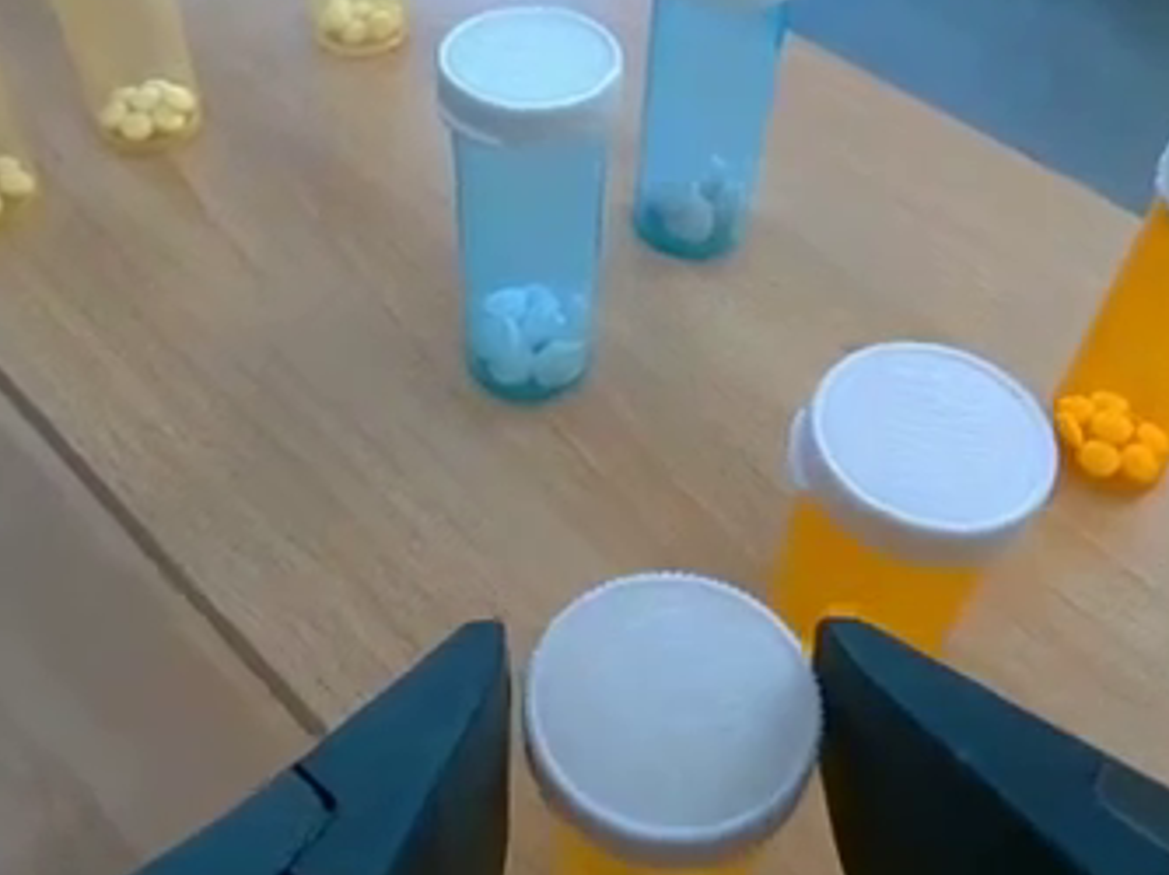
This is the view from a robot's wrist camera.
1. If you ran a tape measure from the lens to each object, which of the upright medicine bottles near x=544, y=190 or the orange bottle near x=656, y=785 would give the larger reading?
the upright medicine bottles
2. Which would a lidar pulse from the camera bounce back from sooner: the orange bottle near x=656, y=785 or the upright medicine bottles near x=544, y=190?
the orange bottle
